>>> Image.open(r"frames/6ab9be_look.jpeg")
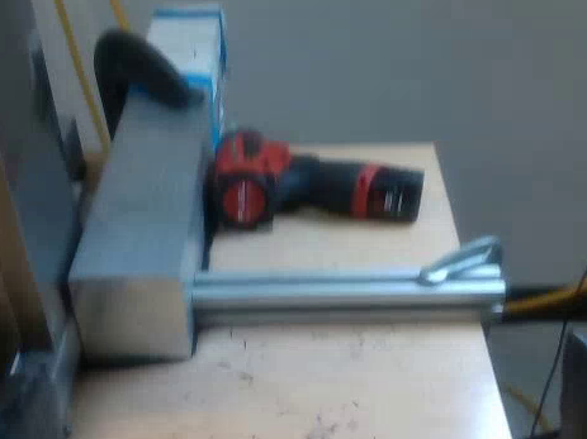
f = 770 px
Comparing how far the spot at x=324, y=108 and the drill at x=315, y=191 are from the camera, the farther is the spot at x=324, y=108.
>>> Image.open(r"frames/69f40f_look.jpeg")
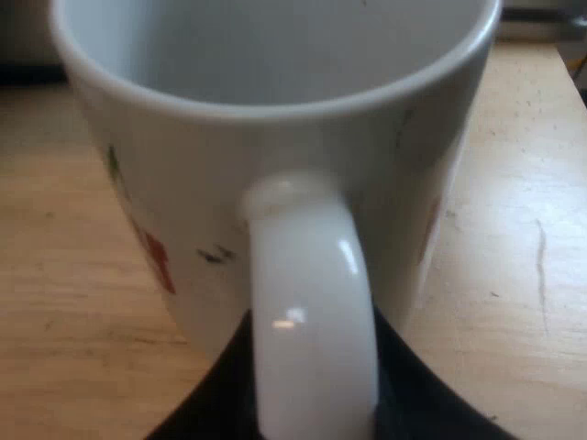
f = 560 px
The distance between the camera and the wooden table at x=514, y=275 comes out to 235 mm.
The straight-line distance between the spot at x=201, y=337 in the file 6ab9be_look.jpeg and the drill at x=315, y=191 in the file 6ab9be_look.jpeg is 187 mm.
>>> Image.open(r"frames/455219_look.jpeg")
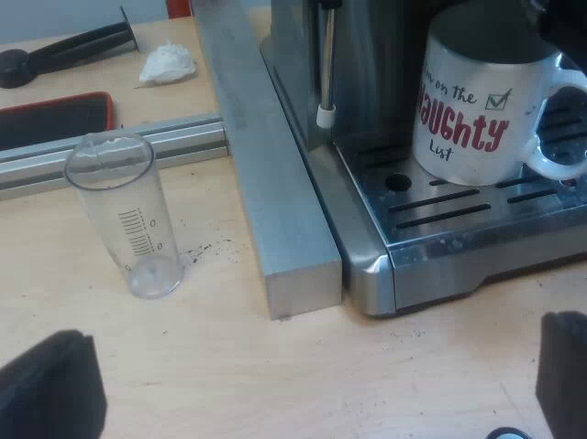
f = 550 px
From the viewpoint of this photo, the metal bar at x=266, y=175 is 406 mm away.
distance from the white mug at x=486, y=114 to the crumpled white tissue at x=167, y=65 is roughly 348 mm
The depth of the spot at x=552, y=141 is 407 mm.
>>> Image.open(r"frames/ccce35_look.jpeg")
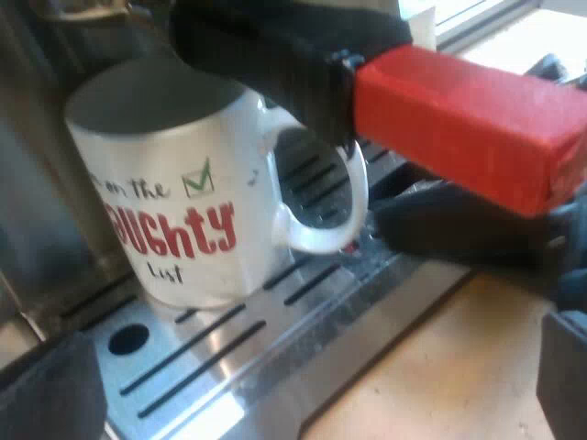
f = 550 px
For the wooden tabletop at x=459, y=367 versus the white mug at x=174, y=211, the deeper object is the wooden tabletop.
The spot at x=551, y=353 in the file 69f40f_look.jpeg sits 214 mm from the camera.
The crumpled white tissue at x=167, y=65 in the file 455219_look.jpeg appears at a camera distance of 560 mm.
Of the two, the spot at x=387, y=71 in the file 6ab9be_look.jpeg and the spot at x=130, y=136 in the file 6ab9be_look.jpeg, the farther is the spot at x=387, y=71 in the file 6ab9be_look.jpeg.
